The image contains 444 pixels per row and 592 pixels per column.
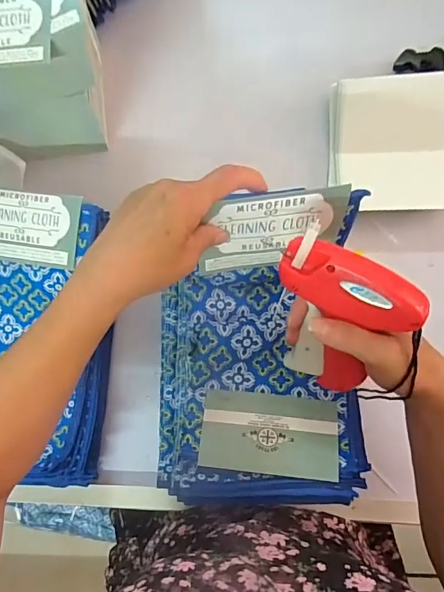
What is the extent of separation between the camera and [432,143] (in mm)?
546

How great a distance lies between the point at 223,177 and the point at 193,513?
0.337 meters

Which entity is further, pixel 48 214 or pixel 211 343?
pixel 48 214

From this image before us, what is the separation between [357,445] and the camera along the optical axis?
1.215ft

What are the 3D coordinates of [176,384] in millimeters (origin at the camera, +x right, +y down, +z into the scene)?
(-47, 92, 415)

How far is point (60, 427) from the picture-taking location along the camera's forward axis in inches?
16.82

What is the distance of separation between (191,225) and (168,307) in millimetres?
144

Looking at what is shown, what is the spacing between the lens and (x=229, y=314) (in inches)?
16.68

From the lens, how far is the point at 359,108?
54.9cm

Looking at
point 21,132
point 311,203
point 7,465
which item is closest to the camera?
point 7,465

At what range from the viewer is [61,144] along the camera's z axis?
0.540 meters

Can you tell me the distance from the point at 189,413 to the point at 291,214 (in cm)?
19.3

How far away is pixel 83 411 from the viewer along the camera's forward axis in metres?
0.442

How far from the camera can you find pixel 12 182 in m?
0.523

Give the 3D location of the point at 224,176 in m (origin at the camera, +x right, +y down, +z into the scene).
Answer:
(-0.001, -0.080, 0.324)

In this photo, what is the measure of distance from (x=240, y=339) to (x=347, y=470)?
14.8cm

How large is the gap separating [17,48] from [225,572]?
0.472 m

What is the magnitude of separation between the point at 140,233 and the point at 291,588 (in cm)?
25.2

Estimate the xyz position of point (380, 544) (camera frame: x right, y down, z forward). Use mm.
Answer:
(184, 293, 470)

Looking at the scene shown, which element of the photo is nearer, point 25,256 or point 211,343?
point 211,343

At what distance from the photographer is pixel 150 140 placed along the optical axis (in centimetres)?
58.6

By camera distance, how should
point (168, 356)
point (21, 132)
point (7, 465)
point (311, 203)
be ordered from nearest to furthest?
point (7, 465)
point (311, 203)
point (168, 356)
point (21, 132)
